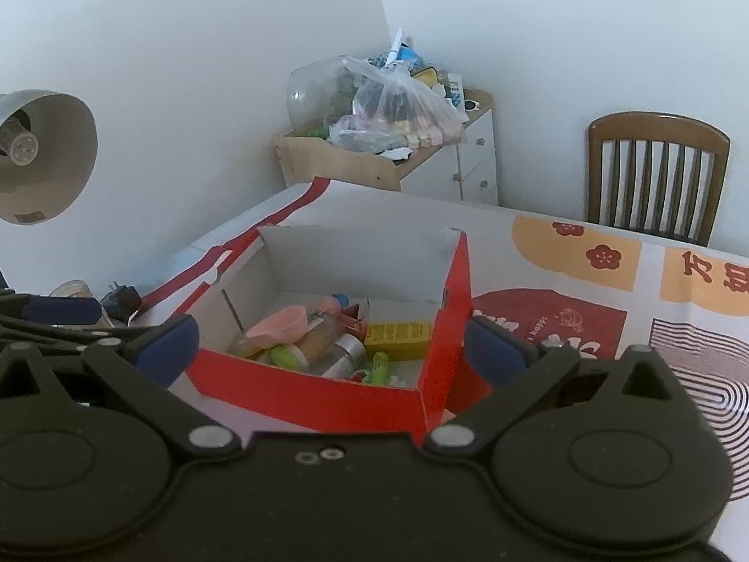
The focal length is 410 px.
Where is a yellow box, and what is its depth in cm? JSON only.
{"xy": [404, 340], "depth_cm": 40.8}
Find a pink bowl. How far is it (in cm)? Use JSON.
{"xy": [288, 325], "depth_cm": 42.4}
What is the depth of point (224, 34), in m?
0.843
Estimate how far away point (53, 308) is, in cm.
20.4
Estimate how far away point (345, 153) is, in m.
0.855
